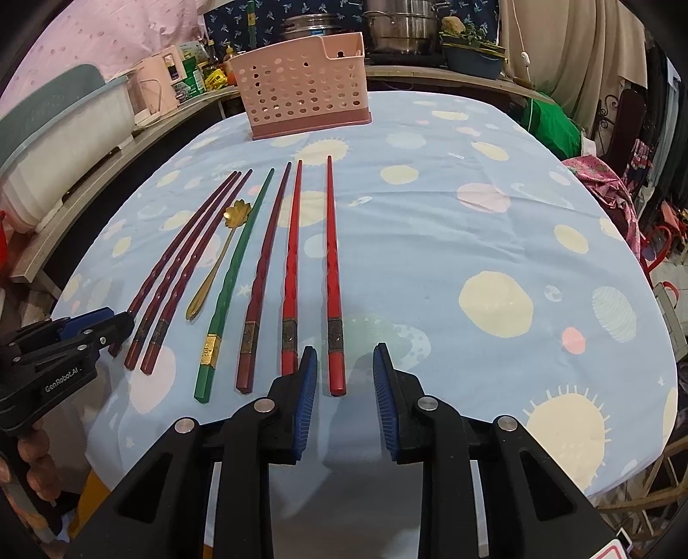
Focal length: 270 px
What depth would a depth sensor at the camera report for the point at (408,236)? Give it in centimeters.
Answer:
About 17.7 cm.
Is the distance from the camera to the point at (242,237) smaller than the distance from the camera to the point at (548,282)? Answer yes or no.
Answer:
No.
How far into the scene is the point at (523,354), counting from the camera? Give it in centimeters.
Answer:
About 11.6 cm.
How far is the point at (184,110) from where the picture was taken? Give it in centimeters.
Answer:
About 46.8 cm.
which is deeper the point at (531,148) or the point at (536,242)
Answer:
The point at (531,148).
What distance is there between the point at (536,242) and the point at (242,237)? Give it in centimeters.
Answer:
About 22.5 cm.
